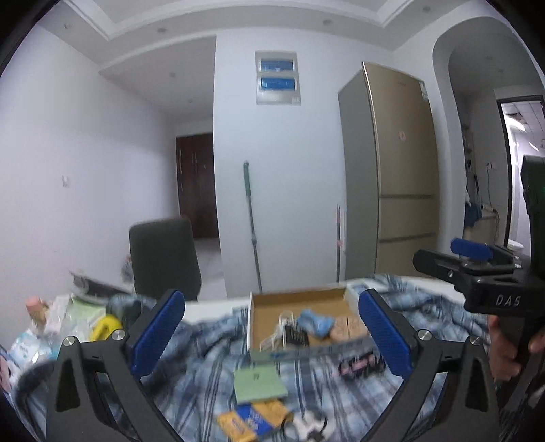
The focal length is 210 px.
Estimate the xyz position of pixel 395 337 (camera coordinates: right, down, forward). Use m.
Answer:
(0.051, 0.045, 0.067)

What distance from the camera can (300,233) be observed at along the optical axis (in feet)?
5.042

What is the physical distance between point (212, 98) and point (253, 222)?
8.123ft

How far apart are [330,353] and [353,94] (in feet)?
4.619

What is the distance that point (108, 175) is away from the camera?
165.6cm

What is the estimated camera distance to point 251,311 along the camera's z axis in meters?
0.412

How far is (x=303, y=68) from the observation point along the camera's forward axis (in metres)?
1.272

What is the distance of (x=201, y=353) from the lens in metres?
0.303

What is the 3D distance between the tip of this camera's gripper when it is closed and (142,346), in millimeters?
87

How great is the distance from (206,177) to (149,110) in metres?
1.759

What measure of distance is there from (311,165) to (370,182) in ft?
1.598

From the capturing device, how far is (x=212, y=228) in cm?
406.1

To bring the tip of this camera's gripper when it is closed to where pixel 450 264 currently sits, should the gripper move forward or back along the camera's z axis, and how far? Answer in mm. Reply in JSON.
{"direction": "back", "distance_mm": 21}

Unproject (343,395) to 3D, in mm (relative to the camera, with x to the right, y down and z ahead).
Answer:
(105, 246, 224)

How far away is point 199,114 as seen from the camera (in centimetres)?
334.6

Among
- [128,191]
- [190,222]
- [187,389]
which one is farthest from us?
[128,191]

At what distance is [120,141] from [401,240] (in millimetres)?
2871

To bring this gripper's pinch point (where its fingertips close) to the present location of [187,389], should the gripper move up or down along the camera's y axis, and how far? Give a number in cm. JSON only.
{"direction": "down", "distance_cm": 19.4}

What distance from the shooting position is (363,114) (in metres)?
1.028

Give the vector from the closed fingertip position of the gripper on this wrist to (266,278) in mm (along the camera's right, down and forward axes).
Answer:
(-44, 344, 1452)

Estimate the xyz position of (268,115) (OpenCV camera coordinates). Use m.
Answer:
(-0.024, -0.823, 1.345)

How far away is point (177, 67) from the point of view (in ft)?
5.314

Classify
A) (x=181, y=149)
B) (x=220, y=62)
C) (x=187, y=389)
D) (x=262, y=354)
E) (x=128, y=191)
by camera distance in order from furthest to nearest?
(x=181, y=149) > (x=128, y=191) > (x=220, y=62) > (x=262, y=354) > (x=187, y=389)

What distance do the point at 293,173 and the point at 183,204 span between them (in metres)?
3.175

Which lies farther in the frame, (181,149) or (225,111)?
(181,149)

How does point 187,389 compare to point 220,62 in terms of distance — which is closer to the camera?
point 187,389

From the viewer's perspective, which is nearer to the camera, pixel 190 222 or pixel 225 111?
pixel 190 222
